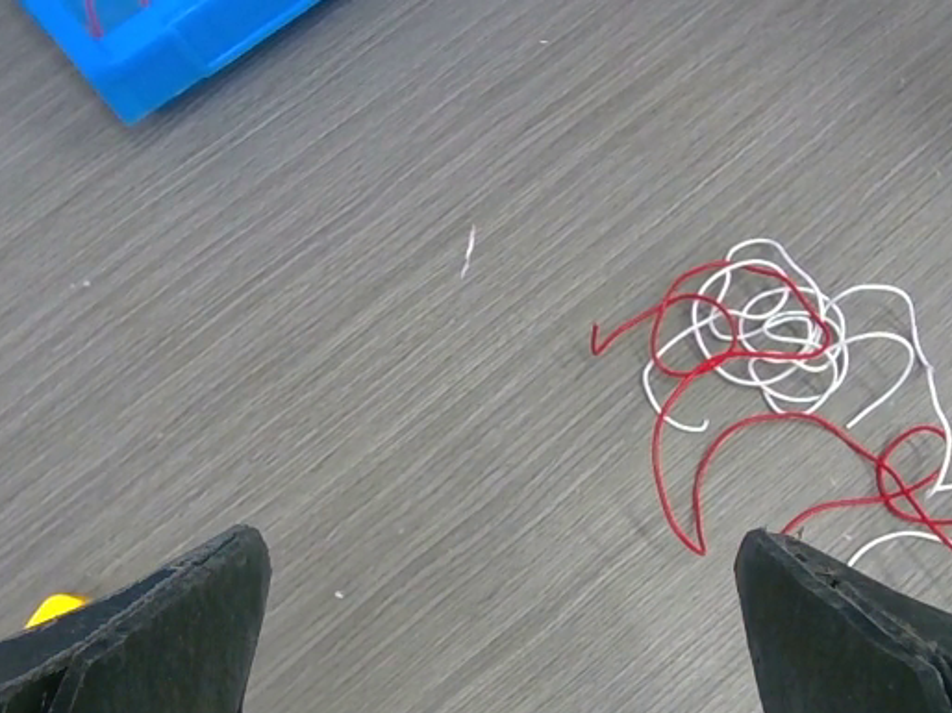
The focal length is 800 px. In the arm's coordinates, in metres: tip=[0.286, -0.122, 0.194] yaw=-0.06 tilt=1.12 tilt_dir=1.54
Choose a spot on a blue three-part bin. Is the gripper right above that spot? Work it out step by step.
Blue three-part bin: at (145, 47)
Going straight down, the gripper lands at: (547, 599)
Error right in the picture: about -0.163 m
Error up in the picture: about 0.222 m
Picture right, in the arm's axes = (cos(yaw), sin(yaw)) = (cos(-0.06), sin(-0.06)) = (0.998, -0.060)
Picture up, in the arm's axes = (-sin(yaw), cos(yaw)) = (0.060, 0.998)
Move = error right * picture right + error up * picture up = -0.163 * (0.998, -0.060) + 0.222 * (0.060, 0.998) = (-0.149, 0.231) m
New position = tip + move = (0.286, -0.122) + (-0.149, 0.231) = (0.137, 0.109) m
Length of the move = sqrt((-0.149)^2 + 0.231^2) = 0.275 m
Lined up (within 0.02 m)? 0.275 >= 0.02, so no
